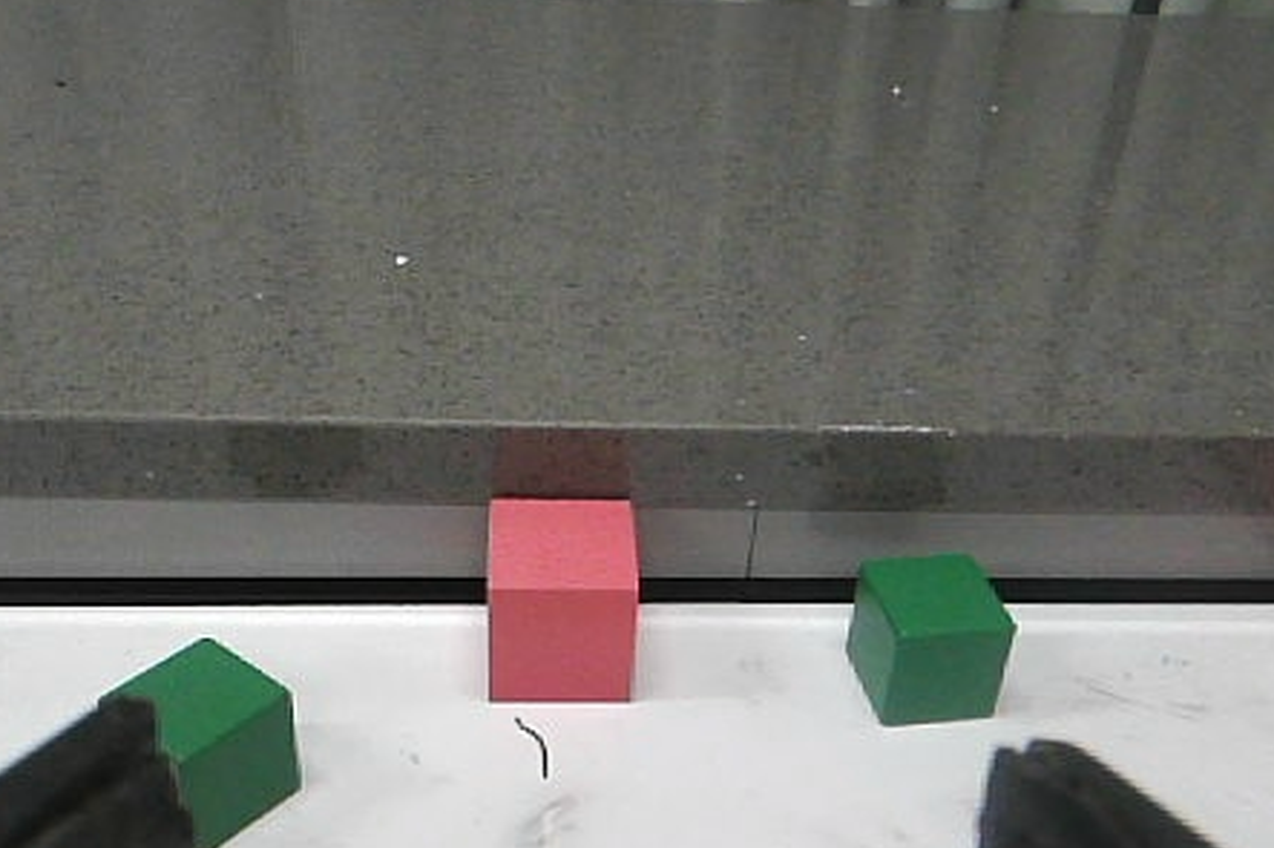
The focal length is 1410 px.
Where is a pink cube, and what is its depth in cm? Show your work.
Position in the image: (565, 556)
Opposite edges: (563, 501), (563, 699)
Size in the image = 699 − 501 = 198 px
Real size ≈ 8.1 cm
Distance from the camera = focal length × real size ÷ size in the image = 1410 × 8.1 ÷ 198 = 57.7 cm
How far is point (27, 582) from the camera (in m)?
0.626
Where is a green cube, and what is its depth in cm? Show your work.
Position in the image: (930, 622)
Opposite edges: (930, 556), (930, 720)
Size in the image = 720 − 556 = 164 px
Real size ≈ 6.7 cm
Distance from the camera = focal length × real size ÷ size in the image = 1410 × 6.7 ÷ 164 = 57.6 cm
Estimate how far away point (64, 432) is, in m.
0.570
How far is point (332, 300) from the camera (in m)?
0.658
